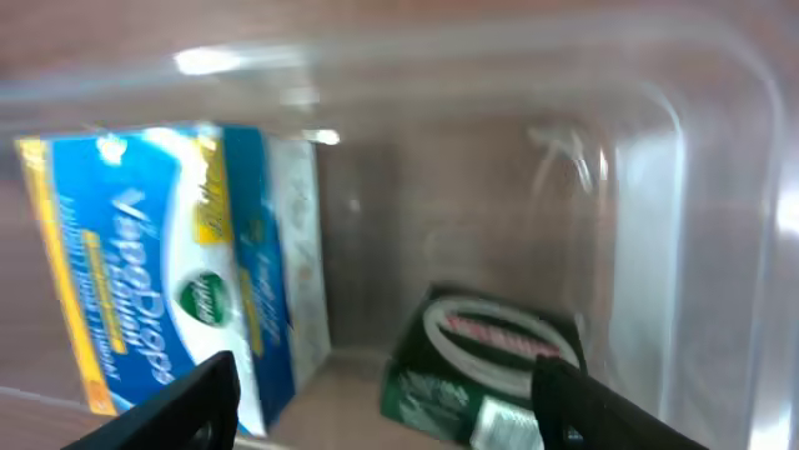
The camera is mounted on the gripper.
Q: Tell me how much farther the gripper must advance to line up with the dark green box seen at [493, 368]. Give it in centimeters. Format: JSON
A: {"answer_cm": 2.7}
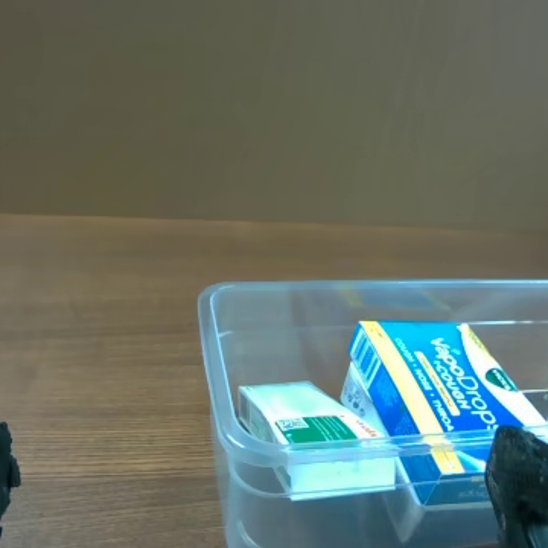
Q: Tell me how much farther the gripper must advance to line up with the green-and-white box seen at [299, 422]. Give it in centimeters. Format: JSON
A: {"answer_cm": 11.7}
